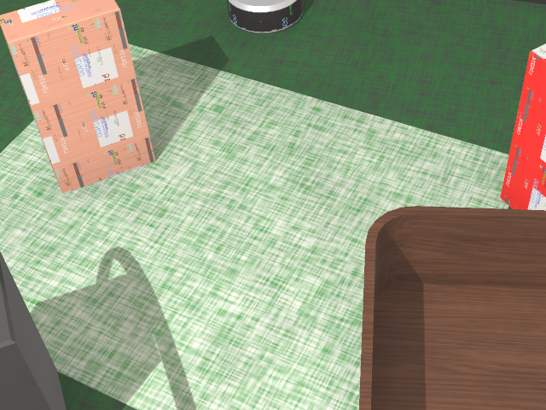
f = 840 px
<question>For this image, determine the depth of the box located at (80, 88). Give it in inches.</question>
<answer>27.6 inches</answer>
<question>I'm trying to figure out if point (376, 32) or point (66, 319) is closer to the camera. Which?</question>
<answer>point (66, 319)</answer>
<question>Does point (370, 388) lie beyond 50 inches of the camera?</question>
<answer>nope</answer>
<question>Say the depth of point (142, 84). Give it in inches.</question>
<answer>34.4 inches</answer>
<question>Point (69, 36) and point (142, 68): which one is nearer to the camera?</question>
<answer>point (69, 36)</answer>
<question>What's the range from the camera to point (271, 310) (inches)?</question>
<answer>26.4 inches</answer>
